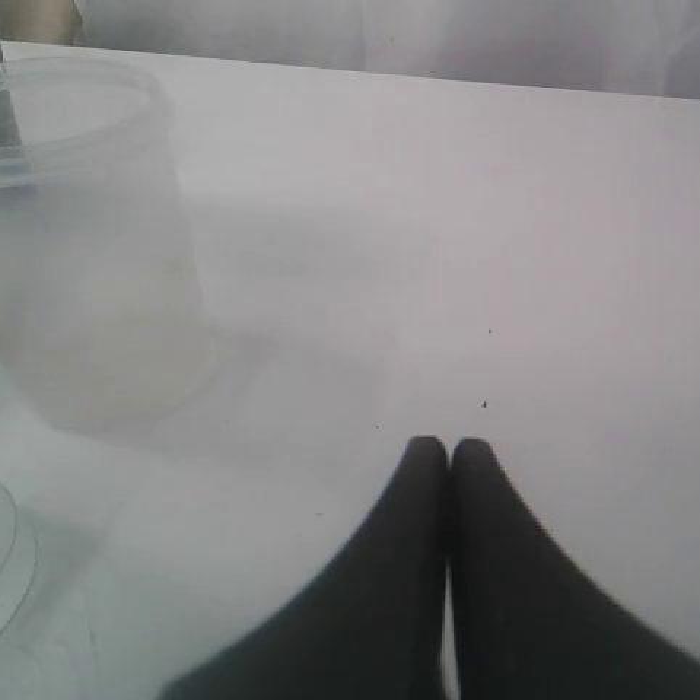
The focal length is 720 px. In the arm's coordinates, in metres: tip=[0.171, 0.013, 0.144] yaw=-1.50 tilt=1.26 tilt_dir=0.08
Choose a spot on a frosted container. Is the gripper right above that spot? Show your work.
Frosted container: pixel (83, 248)
Spot straight below the gripper: below the image
Gap right in the image ≈ -0.130 m
Gap up in the image ≈ 0.150 m
Image right, in the arm's axes = (cos(yaw), sin(yaw)) = (cos(-1.50), sin(-1.50)) = (0.071, -0.997)
Image up, in the arm's axes = (-sin(yaw), cos(yaw)) = (0.997, 0.071)
Move = gap right * image right + gap up * image up = -0.130 * (0.071, -0.997) + 0.150 * (0.997, 0.071) = (0.140, 0.140) m
Target = tip + move = (0.171, 0.013) + (0.140, 0.140) = (0.311, 0.153) m
Distance to move = sqrt(0.140^2 + 0.140^2) = 0.198 m
Lined up (within 0.02 m)? 0.198 >= 0.02, so no
